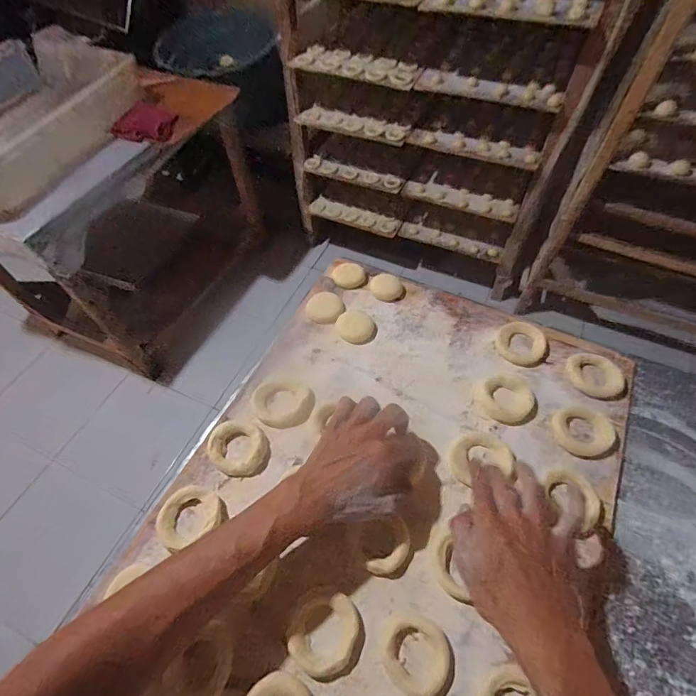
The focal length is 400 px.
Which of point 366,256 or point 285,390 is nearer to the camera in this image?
point 285,390

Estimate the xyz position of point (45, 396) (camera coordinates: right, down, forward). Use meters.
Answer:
(-1.105, 0.177, 1.452)

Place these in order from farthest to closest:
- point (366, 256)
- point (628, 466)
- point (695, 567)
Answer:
point (366, 256), point (628, 466), point (695, 567)

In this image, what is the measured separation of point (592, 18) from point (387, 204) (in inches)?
35.26

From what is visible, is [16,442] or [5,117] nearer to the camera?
[5,117]

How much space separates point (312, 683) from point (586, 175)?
137.7 cm

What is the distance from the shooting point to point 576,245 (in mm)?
1494

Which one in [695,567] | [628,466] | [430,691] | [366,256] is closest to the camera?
[430,691]

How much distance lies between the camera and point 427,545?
39.6 cm

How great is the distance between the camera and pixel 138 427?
5.131ft

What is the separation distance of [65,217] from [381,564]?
1.12 metres

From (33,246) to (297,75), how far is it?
98.2cm

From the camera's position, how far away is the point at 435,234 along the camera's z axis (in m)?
1.64

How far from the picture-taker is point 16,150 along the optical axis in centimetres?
98.3

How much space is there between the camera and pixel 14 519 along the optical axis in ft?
4.28

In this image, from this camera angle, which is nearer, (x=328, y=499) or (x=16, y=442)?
(x=328, y=499)

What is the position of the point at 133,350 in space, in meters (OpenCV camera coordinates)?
(-0.812, 0.009, 1.510)

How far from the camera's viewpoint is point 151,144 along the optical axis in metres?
1.15

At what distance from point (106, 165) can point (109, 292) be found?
17.37 inches

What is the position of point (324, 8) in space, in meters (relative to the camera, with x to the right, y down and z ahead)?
(-0.082, -1.174, 1.376)

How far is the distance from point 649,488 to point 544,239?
4.209ft

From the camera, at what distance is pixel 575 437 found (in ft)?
1.47

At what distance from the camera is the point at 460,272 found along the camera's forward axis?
6.095ft
